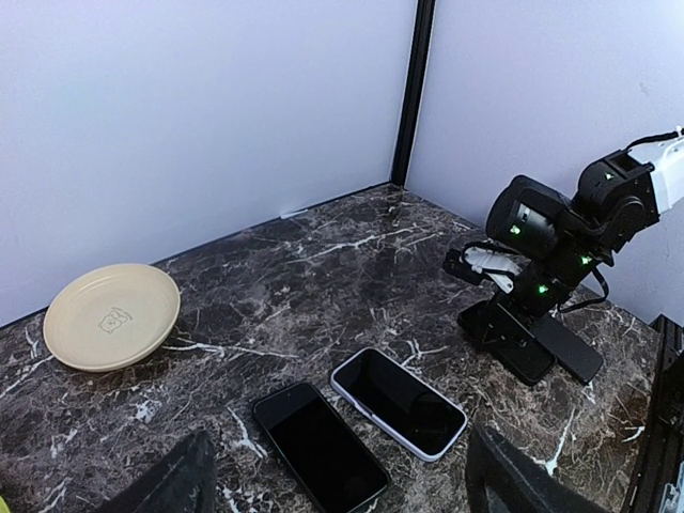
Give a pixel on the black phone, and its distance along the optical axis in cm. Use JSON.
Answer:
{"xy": [321, 449], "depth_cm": 32.3}

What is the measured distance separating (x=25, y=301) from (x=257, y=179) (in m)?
0.458

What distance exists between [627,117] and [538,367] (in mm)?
490

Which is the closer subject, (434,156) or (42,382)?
(42,382)

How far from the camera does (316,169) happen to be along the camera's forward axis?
0.749 m

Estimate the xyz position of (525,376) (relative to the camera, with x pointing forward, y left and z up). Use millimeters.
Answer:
(412, -247, -152)

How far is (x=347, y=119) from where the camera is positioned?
2.423 ft

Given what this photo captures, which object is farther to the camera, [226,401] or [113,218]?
[113,218]

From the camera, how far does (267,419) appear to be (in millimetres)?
343

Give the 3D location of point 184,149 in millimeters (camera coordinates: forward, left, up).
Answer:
(524, 233, 170)

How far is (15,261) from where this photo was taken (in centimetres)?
39.1

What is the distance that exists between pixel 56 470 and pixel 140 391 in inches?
5.42

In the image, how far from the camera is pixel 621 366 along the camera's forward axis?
0.431 m

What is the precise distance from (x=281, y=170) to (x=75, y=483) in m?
0.602

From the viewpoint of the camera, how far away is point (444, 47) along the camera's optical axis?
28.63 inches

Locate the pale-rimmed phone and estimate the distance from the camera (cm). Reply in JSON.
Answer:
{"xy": [398, 401], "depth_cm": 37.3}

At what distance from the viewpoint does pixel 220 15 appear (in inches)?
17.70

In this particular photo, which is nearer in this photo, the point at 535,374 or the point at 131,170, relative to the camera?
the point at 535,374

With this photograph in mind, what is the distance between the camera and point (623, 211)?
254mm
